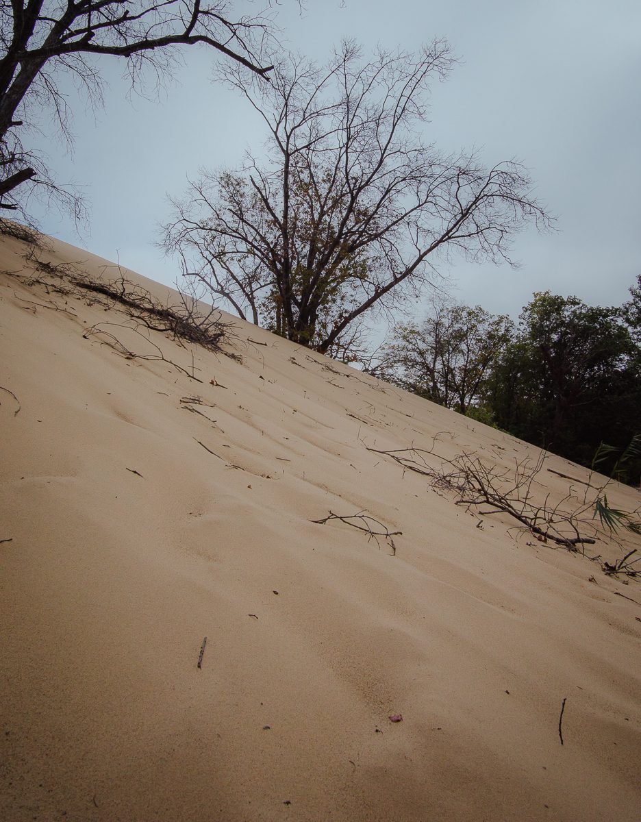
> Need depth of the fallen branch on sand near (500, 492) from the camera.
Its depth is about 3.65 m.
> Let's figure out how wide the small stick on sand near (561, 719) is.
I'd estimate 0.01 m.
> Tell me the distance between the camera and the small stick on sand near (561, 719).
Estimated at 1.54 m.
